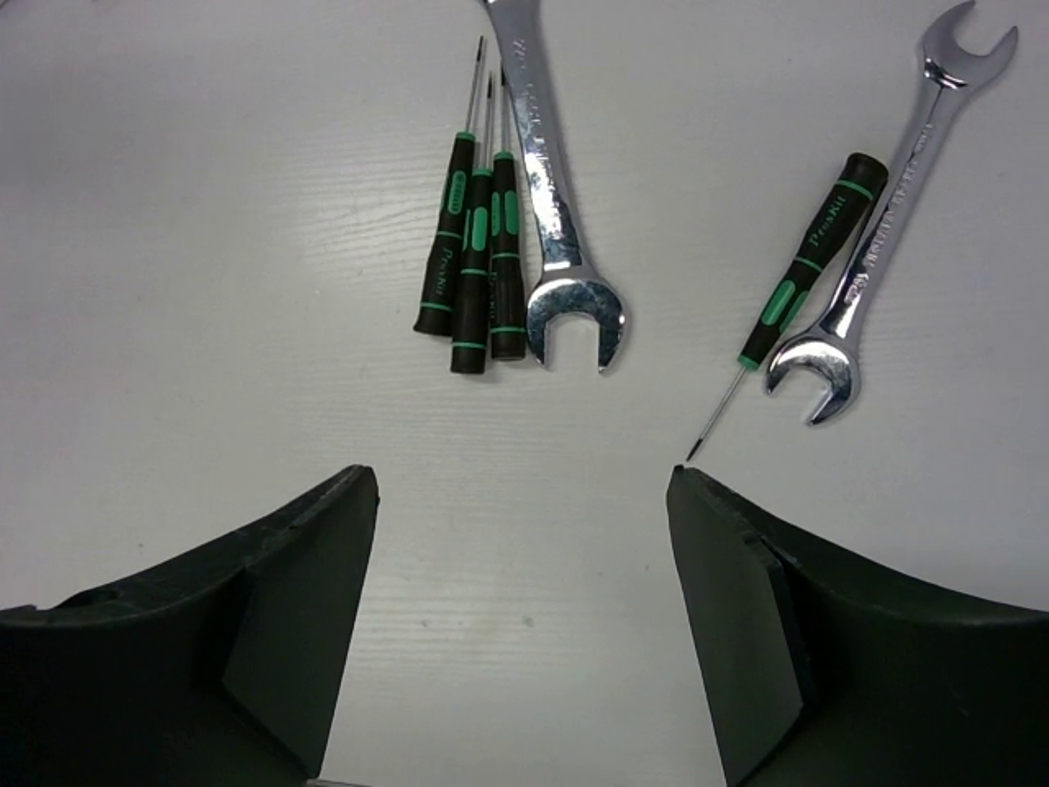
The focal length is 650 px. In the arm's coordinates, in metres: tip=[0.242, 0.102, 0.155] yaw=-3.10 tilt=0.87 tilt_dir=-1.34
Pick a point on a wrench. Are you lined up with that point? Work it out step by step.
Wrench: at (549, 181)
Going straight down, the gripper lands at: (598, 433)
Gap right in the image ~ -0.021 m
Gap up in the image ~ 0.118 m
Image right, in the arm's axes = (cos(yaw), sin(yaw)) = (cos(-3.10), sin(-3.10)) = (-0.999, -0.042)
Image up, in the arm's axes = (-sin(yaw), cos(yaw)) = (0.042, -0.999)
Move = gap right * image right + gap up * image up = -0.021 * (-0.999, -0.042) + 0.118 * (0.042, -0.999) = (0.026, -0.117) m
Target = tip + move = (0.242, 0.102) + (0.026, -0.117) = (0.268, -0.015) m
Length of the move = sqrt(0.026**2 + (-0.117)**2) = 0.120 m
Lined up (within 0.02 m)? 0.120 >= 0.02, so no
